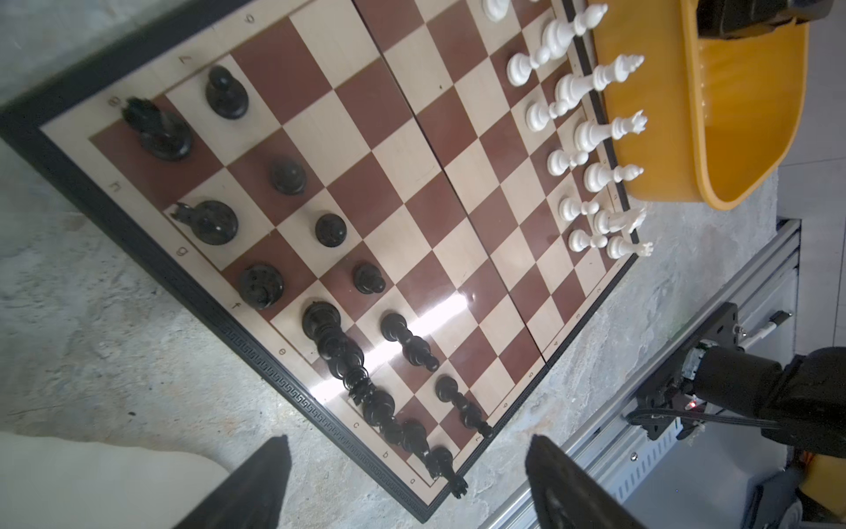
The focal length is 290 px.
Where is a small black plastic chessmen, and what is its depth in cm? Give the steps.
Location: (213, 221)
Opposite edges: (194, 233), (220, 202)
Apparent span = √((220 − 194)² + (233 − 202)²) = 40 px
Physical span ≈ 1.7 cm
Distance = focal length × physical span ÷ apparent span = 290 × 1.7 ÷ 40 = 12.3 cm
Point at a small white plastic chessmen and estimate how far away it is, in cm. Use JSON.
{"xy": [600, 175], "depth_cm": 22.2}
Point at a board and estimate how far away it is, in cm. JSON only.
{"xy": [383, 96], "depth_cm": 15.6}
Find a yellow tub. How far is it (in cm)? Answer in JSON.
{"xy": [718, 94], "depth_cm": 29.1}
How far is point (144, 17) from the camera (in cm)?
12.7
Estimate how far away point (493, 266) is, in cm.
20.4
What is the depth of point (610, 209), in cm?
25.2
